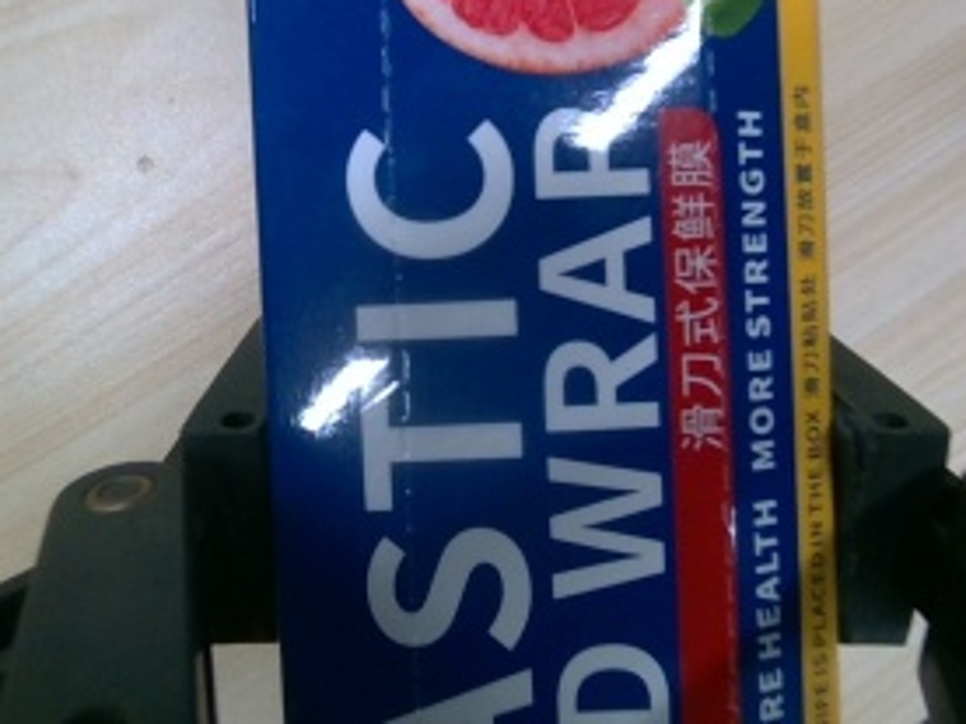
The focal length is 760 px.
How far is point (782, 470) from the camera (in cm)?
7.1
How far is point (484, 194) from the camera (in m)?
0.069
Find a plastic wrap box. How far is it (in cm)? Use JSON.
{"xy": [533, 306], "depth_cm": 6.8}
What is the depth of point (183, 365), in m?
0.166
